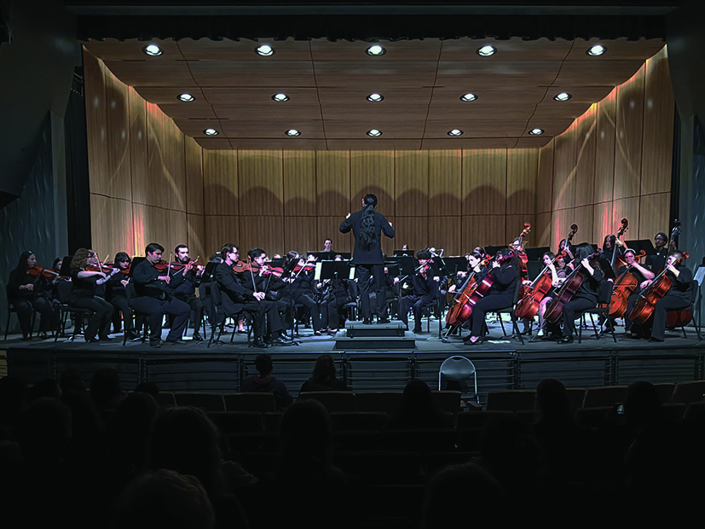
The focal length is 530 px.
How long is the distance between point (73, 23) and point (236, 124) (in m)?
4.67

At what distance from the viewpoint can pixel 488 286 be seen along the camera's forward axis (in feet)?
22.7

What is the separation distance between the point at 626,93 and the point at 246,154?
972 centimetres

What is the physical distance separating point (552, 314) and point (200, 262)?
10.2 m

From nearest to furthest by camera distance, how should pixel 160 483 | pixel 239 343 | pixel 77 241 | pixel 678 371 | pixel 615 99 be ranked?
pixel 160 483, pixel 678 371, pixel 239 343, pixel 77 241, pixel 615 99

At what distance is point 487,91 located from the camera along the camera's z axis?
406 inches

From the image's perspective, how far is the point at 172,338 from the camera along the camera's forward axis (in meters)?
7.21

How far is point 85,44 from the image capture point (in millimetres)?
8602

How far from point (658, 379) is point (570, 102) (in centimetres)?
684

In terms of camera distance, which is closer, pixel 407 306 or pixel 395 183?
pixel 407 306

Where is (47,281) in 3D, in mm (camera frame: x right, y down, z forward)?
(-4400, 240, 7734)

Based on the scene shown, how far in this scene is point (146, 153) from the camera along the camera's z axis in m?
11.4

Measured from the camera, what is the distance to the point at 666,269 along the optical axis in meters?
6.58

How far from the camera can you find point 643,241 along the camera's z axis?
7514mm

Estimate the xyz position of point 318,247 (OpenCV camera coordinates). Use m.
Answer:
(-0.97, -0.48, 15.06)

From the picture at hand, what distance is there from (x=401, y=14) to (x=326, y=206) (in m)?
7.60

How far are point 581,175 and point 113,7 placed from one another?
32.7 feet

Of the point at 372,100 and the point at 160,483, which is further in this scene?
the point at 372,100

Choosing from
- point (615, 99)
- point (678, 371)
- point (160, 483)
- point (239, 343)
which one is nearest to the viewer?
point (160, 483)

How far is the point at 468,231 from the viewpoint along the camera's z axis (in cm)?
1504

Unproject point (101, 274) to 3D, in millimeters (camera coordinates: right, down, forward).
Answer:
(-3408, 134, 7271)

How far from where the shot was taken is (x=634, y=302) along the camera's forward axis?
703cm

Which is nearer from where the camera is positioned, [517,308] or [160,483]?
[160,483]
